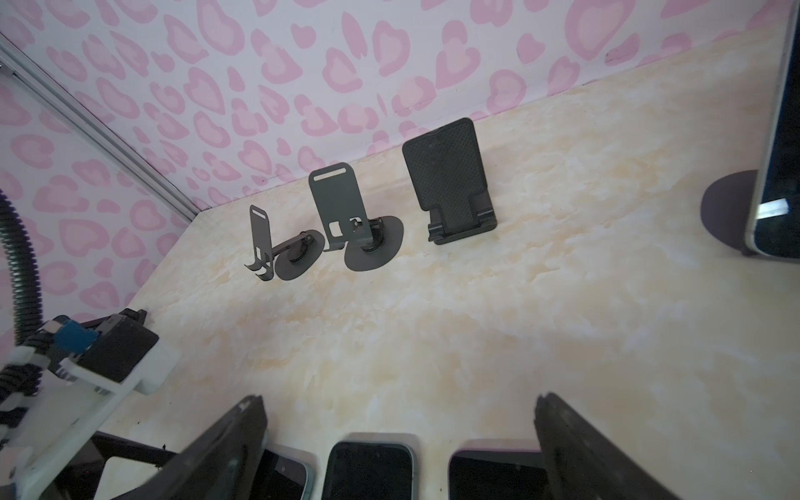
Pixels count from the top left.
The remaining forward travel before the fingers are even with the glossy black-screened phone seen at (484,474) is 33 mm.
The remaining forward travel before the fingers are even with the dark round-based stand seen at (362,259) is 244 mm.
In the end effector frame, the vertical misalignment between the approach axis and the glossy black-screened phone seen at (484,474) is 104 mm down.
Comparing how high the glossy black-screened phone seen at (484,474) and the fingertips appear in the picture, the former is lower.
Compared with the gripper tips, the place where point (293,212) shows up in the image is higher.
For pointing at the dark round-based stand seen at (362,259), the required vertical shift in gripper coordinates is down.
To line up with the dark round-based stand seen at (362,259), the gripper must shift left.
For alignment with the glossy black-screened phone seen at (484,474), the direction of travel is right.
